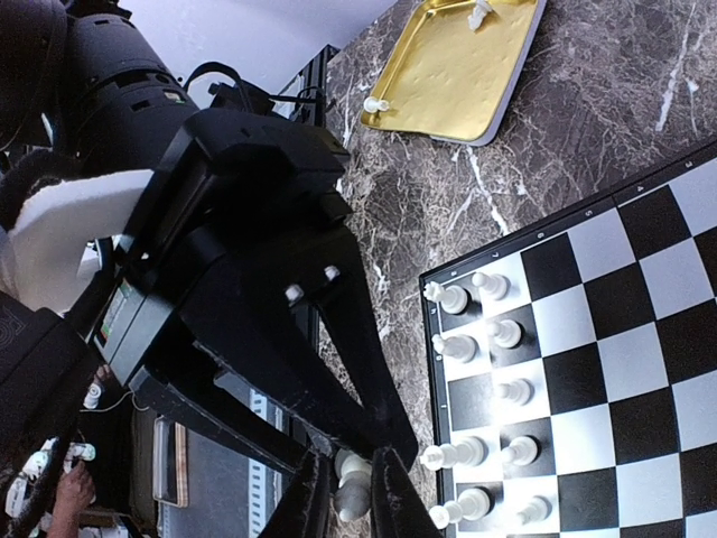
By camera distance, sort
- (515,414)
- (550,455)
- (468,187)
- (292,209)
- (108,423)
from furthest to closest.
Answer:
(108,423) → (468,187) → (515,414) → (550,455) → (292,209)

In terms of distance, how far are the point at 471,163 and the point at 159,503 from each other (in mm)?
778

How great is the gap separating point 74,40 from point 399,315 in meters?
0.268

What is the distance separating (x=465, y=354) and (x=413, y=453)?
0.113 metres

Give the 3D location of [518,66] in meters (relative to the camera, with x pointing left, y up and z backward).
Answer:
(-0.130, 0.156, -0.247)

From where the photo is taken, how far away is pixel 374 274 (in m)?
0.326

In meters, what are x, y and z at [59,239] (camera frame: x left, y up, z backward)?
(0.061, 0.007, -0.065)

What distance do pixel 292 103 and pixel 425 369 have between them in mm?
440

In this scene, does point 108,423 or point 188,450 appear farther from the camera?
point 108,423

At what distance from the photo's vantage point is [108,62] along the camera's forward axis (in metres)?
0.103

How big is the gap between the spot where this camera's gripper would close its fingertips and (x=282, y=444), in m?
0.024

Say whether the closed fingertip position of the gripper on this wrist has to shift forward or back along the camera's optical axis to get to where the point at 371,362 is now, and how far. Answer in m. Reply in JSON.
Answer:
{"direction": "forward", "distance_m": 0.025}

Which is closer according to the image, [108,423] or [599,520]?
[599,520]

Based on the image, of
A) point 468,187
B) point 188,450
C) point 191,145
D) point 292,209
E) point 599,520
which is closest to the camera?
point 191,145

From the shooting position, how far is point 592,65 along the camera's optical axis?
0.678 ft

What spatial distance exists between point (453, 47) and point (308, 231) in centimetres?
31.2

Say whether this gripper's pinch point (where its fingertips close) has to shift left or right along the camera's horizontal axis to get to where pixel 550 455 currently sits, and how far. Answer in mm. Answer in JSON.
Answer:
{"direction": "right", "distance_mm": 102}

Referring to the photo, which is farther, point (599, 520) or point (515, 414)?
point (515, 414)

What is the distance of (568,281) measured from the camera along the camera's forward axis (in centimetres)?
18.2

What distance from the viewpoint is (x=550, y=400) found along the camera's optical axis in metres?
0.171

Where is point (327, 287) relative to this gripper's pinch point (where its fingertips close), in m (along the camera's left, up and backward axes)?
(0.007, 0.046, -0.031)

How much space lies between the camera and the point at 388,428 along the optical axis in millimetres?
105

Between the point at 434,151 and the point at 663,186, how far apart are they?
0.193 meters

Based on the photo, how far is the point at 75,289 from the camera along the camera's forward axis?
0.083 m

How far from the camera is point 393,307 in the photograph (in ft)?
0.980

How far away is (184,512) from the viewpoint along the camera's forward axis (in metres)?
0.501

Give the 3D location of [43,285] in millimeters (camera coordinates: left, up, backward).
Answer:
(68, -3, -67)
